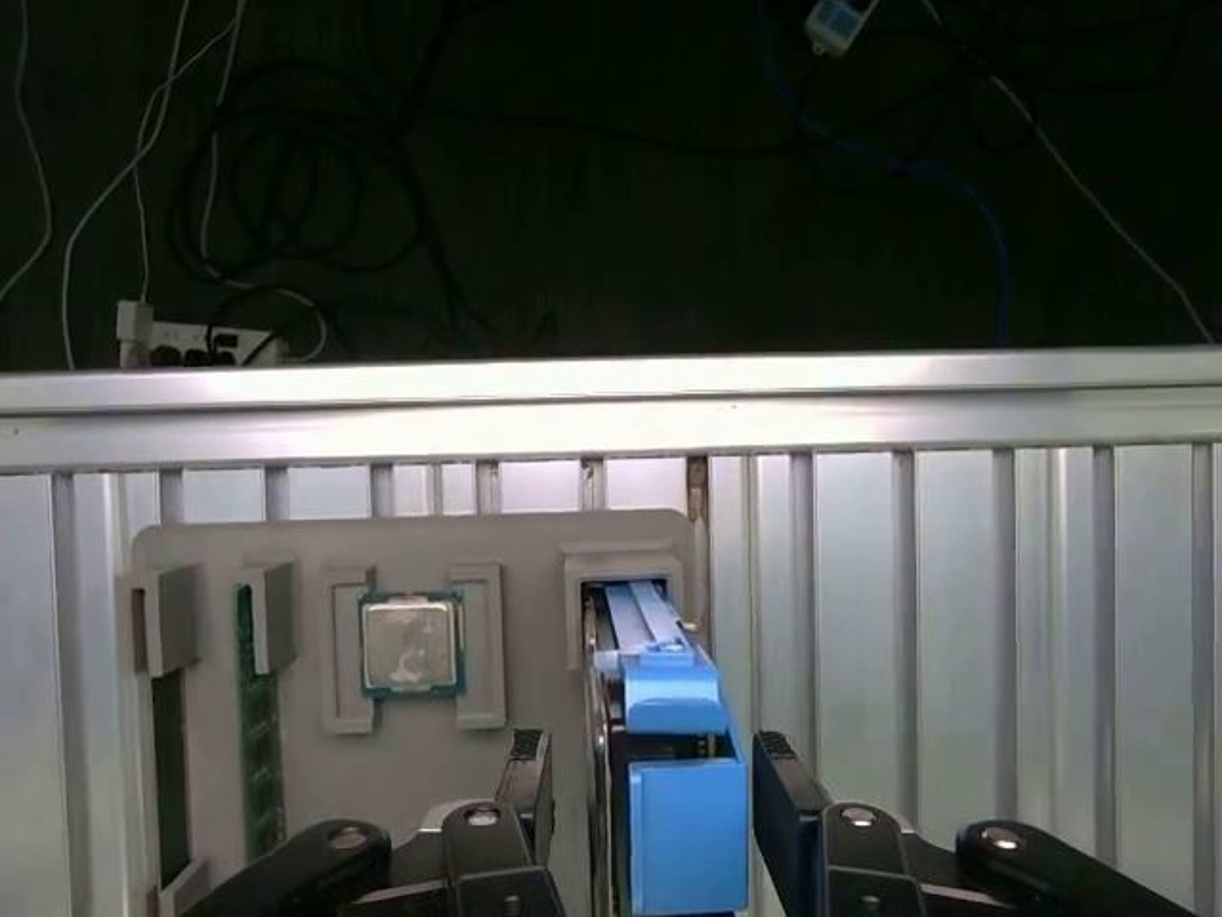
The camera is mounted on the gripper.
With fake shallow focus locked on the nearest part of the scene, which of the processor or the disk would look softer?
A) the disk
B) the processor
Answer: B
Cutting a taut straight cable from the camera to each object, which object, the disk or the processor, gets the shorter cable?
A) the disk
B) the processor
Answer: A
Suppose a robot labels objects in order along a horizontal pass, and the disk gets an earlier label than the processor. Did it start at the right or left?
A) left
B) right
Answer: B
Suppose a caption reads 'the disk appears on the right side of the processor'. Is the caption in error?
A) no
B) yes
Answer: A
